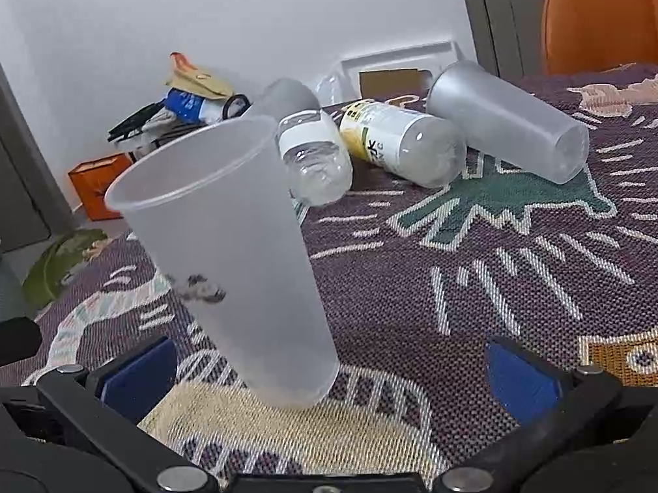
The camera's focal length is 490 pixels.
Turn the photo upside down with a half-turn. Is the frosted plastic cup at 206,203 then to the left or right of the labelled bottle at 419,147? right
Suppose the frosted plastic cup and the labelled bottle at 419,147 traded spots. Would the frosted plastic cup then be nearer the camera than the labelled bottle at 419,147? no
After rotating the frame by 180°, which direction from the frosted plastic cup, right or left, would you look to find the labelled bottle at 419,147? left
